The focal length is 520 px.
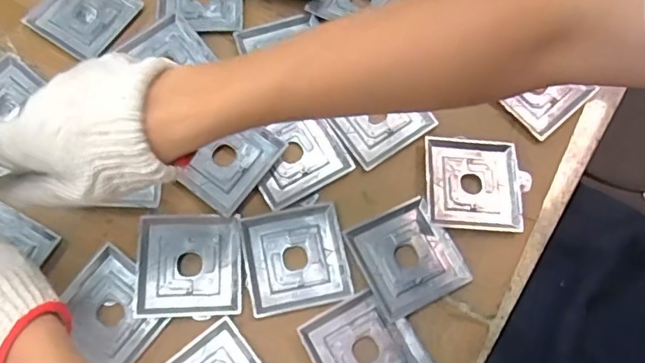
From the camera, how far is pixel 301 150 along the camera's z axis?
1.623 feet

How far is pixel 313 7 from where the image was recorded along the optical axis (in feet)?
1.77

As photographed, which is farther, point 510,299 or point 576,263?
point 576,263

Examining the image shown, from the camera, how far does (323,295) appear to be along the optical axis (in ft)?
1.51

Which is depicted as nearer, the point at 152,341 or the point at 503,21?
the point at 503,21

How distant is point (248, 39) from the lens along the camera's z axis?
0.54m

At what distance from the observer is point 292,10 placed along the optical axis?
54.3 centimetres

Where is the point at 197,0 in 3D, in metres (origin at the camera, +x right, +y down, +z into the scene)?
(-0.134, -0.194, 0.551)

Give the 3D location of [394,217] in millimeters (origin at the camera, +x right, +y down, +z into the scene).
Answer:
(67, 33, 483)

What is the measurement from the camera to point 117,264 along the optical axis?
46.0 cm

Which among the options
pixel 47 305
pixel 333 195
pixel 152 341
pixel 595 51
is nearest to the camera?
pixel 595 51

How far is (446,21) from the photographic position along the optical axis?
11.55 inches

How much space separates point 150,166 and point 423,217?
0.27 meters

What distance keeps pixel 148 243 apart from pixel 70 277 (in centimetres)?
7.9

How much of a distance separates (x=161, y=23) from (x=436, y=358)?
426 mm

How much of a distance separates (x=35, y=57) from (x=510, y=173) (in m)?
0.49

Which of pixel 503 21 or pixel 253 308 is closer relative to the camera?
pixel 503 21

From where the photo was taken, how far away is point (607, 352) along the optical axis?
0.47 m

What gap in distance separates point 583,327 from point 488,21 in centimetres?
34.2

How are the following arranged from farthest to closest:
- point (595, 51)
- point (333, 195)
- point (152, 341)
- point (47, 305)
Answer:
point (333, 195), point (152, 341), point (47, 305), point (595, 51)

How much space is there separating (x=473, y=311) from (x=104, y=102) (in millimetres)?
351

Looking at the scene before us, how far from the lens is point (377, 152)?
503 millimetres

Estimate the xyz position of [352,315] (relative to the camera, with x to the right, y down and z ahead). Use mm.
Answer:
(26, 118, 453)
